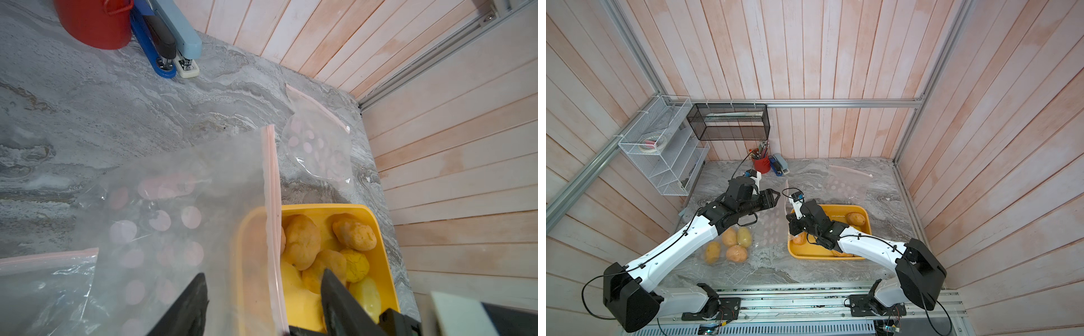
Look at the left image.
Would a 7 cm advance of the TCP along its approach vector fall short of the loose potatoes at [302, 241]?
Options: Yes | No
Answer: Yes
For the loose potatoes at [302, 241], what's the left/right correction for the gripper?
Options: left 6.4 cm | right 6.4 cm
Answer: right 6.4 cm
